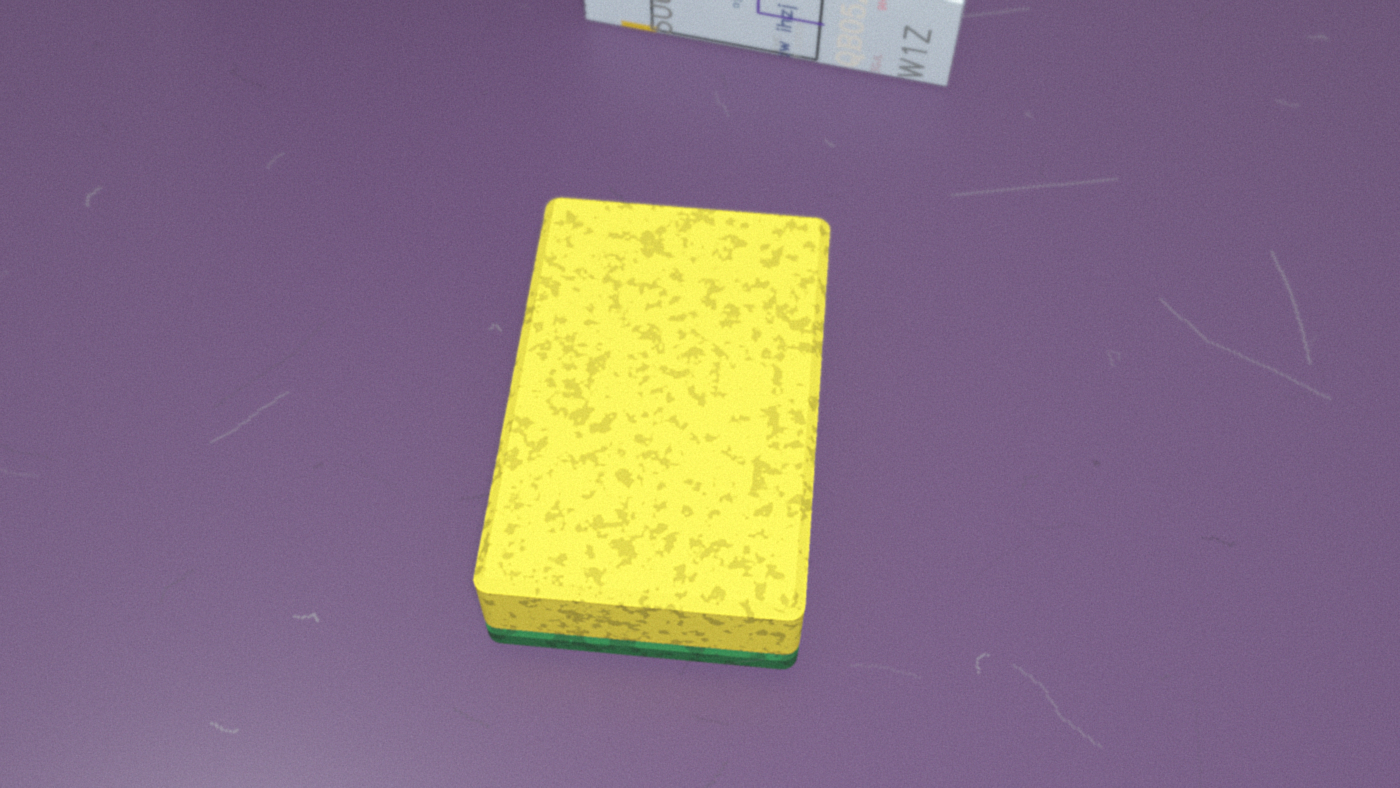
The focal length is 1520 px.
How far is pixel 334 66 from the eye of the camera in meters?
0.359

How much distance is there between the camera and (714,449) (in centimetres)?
27.4

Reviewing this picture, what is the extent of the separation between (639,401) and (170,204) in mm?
127

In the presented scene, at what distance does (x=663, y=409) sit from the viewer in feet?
0.915

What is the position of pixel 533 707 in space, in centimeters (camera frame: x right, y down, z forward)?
(-3.0, 5.6, 27.4)

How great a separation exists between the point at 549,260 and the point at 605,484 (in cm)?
5.2

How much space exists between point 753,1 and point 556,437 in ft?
0.420

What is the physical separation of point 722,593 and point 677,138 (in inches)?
5.04

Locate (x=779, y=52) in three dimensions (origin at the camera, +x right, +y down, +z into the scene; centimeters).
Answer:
(1.9, -8.1, 36.0)

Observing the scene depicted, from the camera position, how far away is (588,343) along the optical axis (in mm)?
287

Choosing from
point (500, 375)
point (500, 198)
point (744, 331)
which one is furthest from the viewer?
point (500, 198)

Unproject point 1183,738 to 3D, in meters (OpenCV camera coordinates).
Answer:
(0.086, 0.061, 0.271)

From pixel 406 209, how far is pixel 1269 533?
0.192 m

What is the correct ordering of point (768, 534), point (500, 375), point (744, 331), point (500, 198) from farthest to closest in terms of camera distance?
point (500, 198), point (500, 375), point (744, 331), point (768, 534)

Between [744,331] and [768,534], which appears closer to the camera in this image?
[768,534]

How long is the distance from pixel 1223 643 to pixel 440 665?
0.144m

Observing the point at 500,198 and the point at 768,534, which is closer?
the point at 768,534

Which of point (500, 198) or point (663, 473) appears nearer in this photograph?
point (663, 473)

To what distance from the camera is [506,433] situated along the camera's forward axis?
0.277 meters

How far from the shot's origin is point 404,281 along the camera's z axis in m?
0.325

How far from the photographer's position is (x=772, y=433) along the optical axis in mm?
276

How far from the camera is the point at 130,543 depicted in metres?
0.291

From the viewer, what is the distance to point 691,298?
0.960 feet
